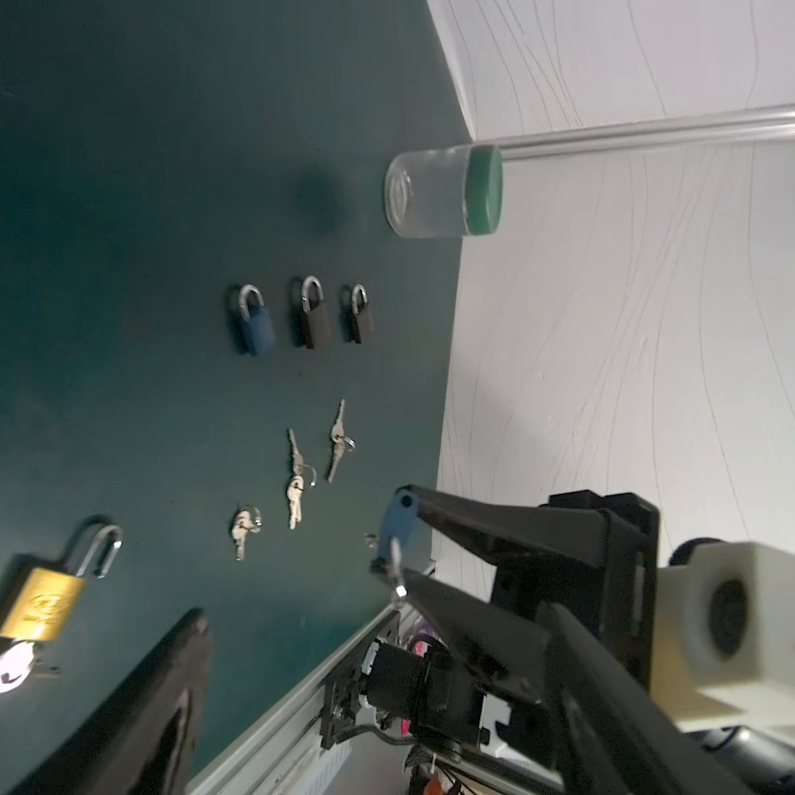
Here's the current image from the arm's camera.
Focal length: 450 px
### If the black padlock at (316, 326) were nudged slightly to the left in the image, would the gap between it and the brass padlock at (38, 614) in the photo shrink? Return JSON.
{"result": "yes"}

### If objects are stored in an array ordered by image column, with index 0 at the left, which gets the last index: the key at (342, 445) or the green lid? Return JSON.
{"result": "the green lid"}

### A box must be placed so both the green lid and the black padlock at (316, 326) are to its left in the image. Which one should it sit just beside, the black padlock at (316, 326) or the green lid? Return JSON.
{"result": "the green lid"}

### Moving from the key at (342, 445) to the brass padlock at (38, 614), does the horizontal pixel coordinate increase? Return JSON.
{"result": "no"}

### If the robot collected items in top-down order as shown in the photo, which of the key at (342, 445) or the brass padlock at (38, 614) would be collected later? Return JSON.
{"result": "the brass padlock"}

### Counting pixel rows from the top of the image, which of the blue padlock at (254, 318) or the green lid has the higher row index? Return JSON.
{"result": "the blue padlock"}

